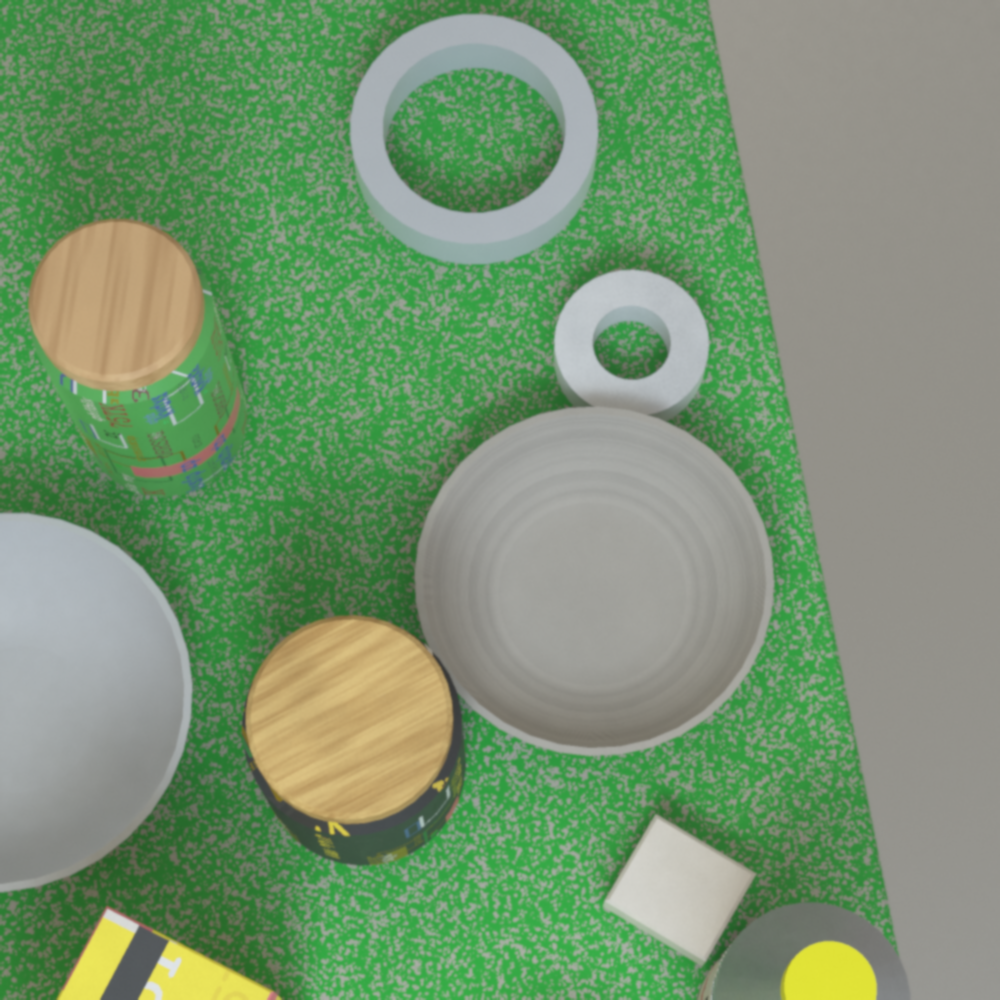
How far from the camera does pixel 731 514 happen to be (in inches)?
41.29

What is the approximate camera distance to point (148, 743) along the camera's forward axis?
1.029 m

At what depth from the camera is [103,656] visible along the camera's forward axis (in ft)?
3.445

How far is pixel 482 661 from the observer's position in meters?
1.042

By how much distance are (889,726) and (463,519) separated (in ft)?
2.393

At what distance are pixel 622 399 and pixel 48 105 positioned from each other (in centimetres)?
27.9

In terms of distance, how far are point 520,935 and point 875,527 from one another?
30.70 inches

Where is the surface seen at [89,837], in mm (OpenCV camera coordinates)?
(-158, 130, 1014)

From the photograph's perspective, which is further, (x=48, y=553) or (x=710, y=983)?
(x=48, y=553)

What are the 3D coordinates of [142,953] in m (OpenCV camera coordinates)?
(-0.118, 0.149, 0.867)

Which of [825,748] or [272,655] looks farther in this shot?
[825,748]

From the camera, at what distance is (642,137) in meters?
1.115

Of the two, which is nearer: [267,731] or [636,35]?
[267,731]

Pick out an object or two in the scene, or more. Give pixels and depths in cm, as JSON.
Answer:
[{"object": "block", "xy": [679, 890], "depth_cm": 101.0}, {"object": "bowl", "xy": [594, 581], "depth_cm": 106.0}]

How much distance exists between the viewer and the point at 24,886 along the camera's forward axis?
98.6 cm

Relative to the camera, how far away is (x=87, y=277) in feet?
3.079

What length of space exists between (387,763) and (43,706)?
7.14 inches

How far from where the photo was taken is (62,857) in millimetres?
1008
